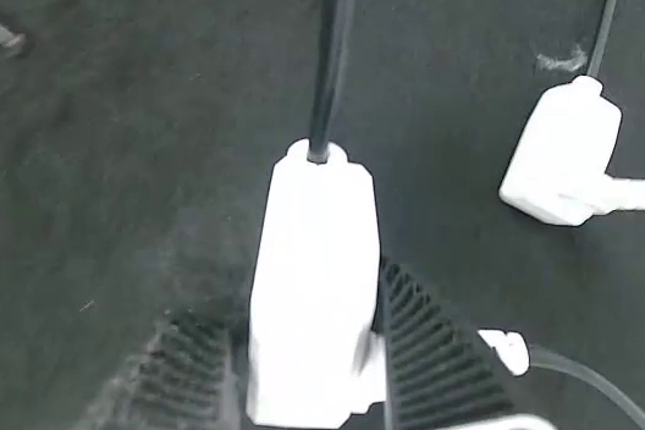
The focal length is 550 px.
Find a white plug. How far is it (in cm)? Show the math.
Location: (557, 181)
Edge pixels: (502, 199), (615, 142)
Size in the image = √((615 - 502)² + (199 - 142)²) = 127 px
True size ≈ 4.9 cm
Distance = focal length · true size / size in the image = 550 · 4.9 / 127 = 21.2 cm
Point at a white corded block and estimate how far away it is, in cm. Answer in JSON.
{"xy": [313, 296], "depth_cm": 10.8}
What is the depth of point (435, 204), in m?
0.21
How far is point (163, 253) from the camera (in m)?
0.18
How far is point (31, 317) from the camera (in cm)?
17.4
